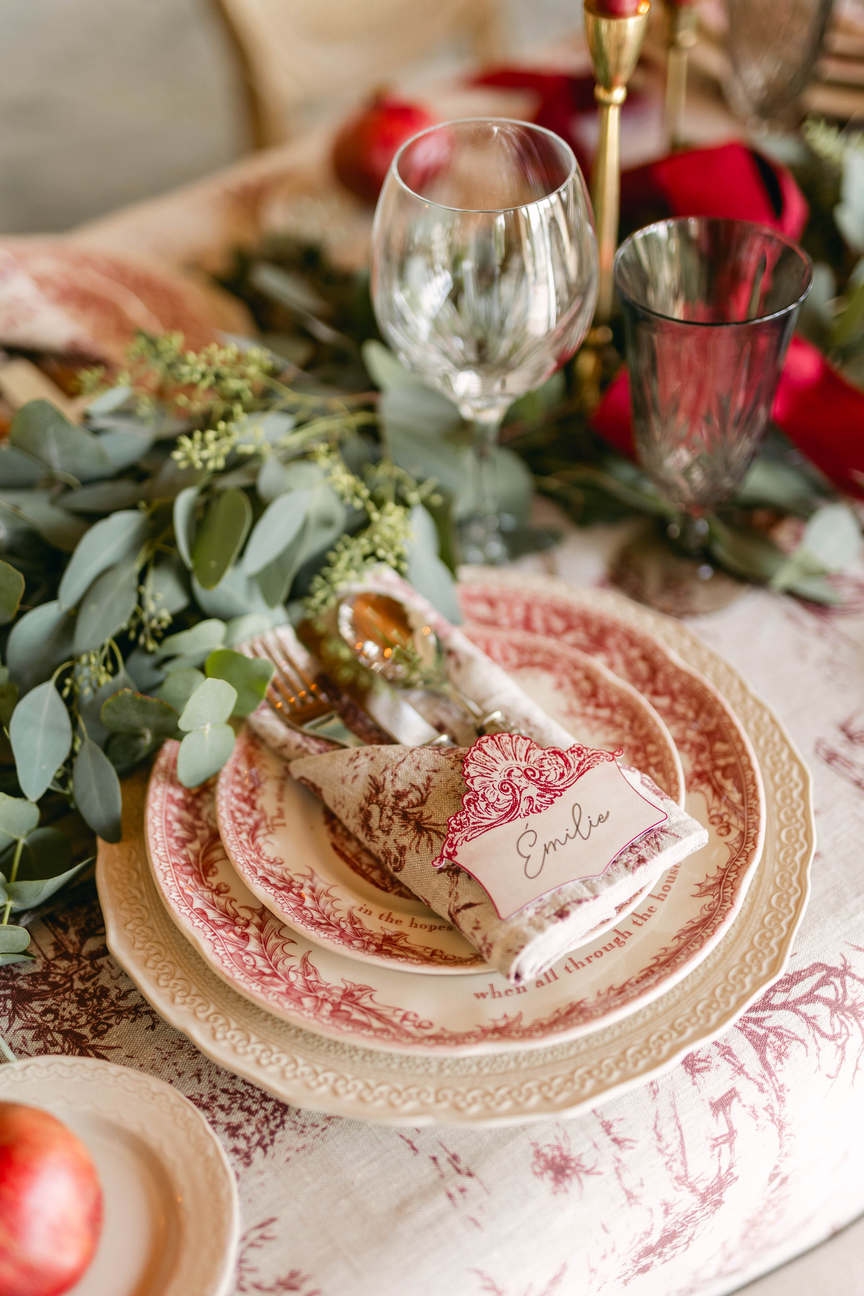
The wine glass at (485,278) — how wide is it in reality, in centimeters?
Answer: approx. 11.4 centimeters
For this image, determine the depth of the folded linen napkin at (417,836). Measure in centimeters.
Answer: approx. 57.9 centimeters
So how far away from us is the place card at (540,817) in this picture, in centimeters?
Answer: approx. 55.8 centimeters
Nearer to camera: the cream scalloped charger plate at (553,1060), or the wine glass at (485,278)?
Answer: the cream scalloped charger plate
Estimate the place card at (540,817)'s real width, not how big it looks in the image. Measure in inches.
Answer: approx. 3.3 inches
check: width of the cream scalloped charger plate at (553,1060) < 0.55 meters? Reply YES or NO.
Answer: YES
